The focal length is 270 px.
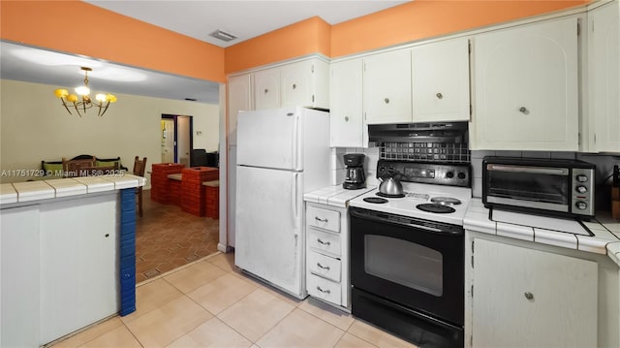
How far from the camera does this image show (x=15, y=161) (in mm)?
5457

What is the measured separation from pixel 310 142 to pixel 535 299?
5.77ft

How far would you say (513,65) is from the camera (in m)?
1.70

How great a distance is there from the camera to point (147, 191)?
7.23m

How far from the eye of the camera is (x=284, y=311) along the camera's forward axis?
2170 millimetres

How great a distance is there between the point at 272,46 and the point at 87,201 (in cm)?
211

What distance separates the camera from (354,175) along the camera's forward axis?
251 centimetres

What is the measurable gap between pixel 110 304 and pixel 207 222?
2.54 m

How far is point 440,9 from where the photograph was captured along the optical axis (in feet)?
6.61

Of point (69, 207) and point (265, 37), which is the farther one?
point (265, 37)

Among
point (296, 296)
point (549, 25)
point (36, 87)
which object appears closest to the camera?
point (549, 25)

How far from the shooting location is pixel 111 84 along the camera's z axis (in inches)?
217

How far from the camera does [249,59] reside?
299 cm

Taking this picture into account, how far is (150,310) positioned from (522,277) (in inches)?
102

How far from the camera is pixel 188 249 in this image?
3.40m

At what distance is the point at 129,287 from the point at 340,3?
285cm

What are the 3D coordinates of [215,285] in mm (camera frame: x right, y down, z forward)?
(-902, 1064, 2564)

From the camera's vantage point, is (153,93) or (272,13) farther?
(153,93)

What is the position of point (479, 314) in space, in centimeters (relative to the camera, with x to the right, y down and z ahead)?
(98, 82, 156)

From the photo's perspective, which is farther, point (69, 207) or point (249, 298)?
point (249, 298)

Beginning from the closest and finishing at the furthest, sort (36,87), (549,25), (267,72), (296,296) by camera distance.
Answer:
1. (549,25)
2. (296,296)
3. (267,72)
4. (36,87)

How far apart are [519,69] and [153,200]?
682 centimetres

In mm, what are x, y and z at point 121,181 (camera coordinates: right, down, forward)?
(-1427, 59, 2033)
